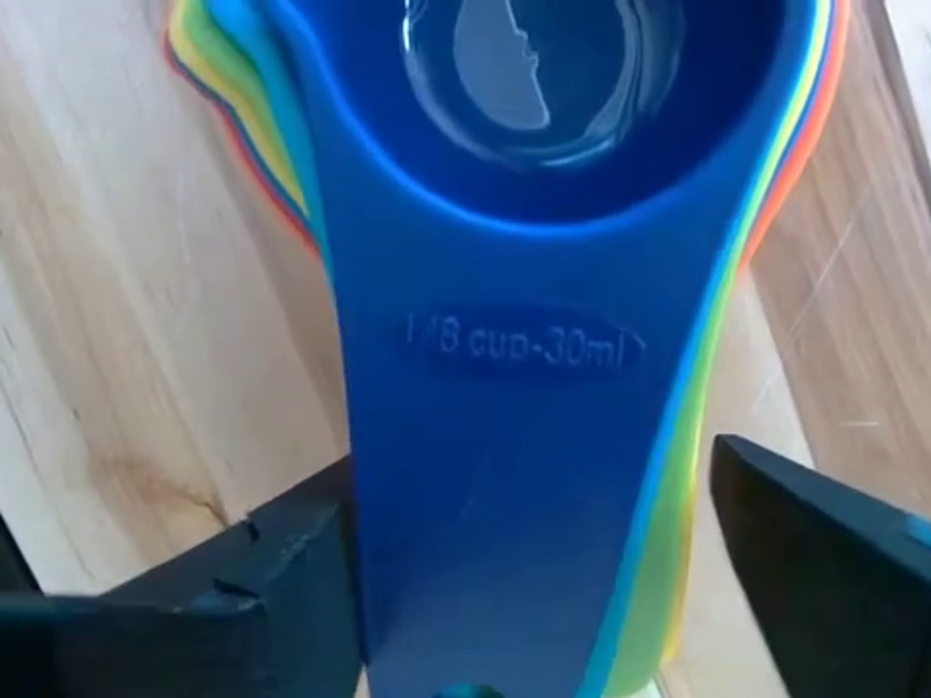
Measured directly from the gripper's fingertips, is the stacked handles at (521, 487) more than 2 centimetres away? yep
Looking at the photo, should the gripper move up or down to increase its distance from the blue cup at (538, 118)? down
